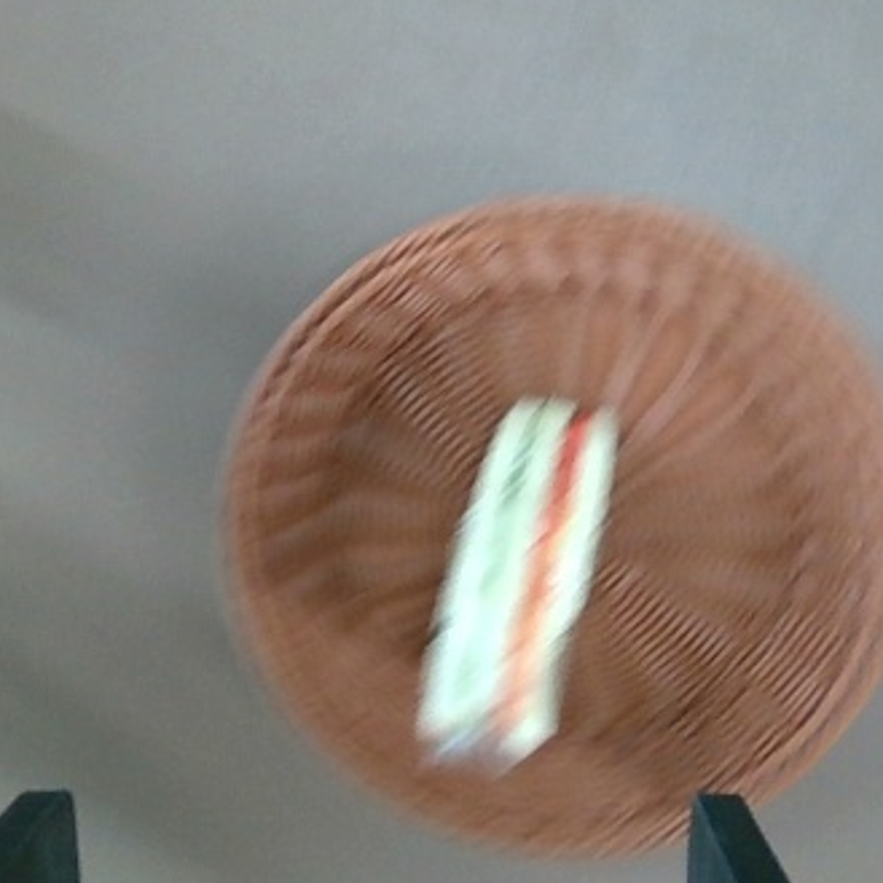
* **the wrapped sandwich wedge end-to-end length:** 15.5cm
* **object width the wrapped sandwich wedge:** 5.8cm
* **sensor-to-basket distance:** 44.0cm
